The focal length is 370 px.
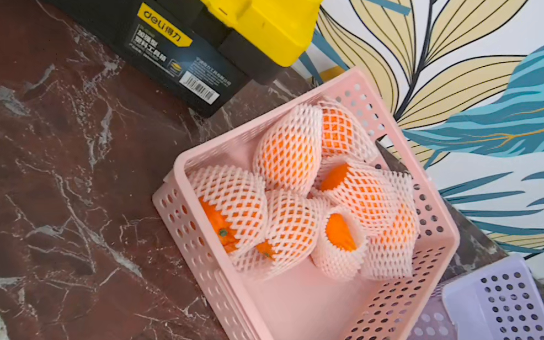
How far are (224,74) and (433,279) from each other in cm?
32.4

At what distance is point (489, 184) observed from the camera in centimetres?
73.7

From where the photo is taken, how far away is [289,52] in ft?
1.079

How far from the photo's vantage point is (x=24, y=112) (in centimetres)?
29.9

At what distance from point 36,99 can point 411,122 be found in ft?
1.838

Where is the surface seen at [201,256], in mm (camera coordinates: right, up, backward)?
(-65, -73, -323)

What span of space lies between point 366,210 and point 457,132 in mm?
297

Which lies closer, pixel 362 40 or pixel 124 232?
pixel 124 232

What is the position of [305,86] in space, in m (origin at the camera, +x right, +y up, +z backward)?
(0.044, 0.116, -0.586)

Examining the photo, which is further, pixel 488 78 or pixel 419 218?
pixel 488 78

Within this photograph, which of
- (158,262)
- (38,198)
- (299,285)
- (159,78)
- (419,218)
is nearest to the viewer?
(38,198)

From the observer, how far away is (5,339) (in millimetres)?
234

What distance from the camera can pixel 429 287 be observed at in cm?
45.2

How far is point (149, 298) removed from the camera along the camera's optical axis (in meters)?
0.317

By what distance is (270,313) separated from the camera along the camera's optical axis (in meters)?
0.394

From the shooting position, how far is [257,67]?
34.2cm

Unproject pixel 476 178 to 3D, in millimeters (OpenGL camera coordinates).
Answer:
(346, -17, -730)

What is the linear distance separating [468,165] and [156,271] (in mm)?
587

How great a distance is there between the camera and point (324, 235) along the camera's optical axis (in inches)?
15.86

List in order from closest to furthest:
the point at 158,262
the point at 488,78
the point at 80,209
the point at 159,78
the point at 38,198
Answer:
1. the point at 38,198
2. the point at 80,209
3. the point at 158,262
4. the point at 159,78
5. the point at 488,78

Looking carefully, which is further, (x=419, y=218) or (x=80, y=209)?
(x=419, y=218)

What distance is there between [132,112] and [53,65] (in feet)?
0.280

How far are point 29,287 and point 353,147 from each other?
385mm
